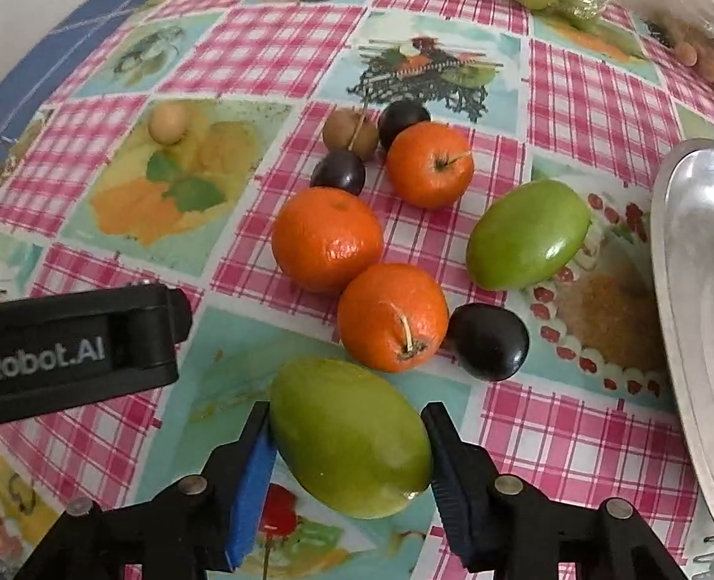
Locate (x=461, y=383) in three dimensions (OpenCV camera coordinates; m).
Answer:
(0.040, 0.035, 0.140)

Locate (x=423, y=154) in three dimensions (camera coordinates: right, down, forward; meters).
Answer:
(0.027, -0.054, 0.147)

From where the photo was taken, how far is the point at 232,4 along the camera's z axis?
0.908ft

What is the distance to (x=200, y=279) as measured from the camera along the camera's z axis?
165 millimetres

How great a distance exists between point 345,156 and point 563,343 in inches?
4.69

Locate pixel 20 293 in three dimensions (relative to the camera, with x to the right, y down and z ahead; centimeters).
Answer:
(-20.6, -0.2, 17.2)

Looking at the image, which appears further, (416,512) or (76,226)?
(76,226)

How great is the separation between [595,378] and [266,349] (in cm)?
13.6

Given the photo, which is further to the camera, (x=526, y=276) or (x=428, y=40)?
(x=428, y=40)

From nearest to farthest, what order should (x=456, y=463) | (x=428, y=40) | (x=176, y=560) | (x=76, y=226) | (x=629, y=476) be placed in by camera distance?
(x=176, y=560) < (x=456, y=463) < (x=629, y=476) < (x=76, y=226) < (x=428, y=40)

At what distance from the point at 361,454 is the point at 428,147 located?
0.12 meters

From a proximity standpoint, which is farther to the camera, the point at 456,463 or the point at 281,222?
the point at 281,222

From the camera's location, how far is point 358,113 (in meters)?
0.17

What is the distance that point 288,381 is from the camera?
0.10m

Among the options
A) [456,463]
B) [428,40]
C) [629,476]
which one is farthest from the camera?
[428,40]

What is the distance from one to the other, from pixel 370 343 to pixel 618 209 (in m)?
0.15

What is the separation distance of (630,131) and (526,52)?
3.59 inches

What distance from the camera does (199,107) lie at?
214 mm

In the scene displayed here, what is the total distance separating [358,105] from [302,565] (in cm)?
22.4

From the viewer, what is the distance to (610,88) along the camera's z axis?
0.671 ft

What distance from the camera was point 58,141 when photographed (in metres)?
0.23

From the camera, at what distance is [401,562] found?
0.11 metres

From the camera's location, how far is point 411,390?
14.1 cm
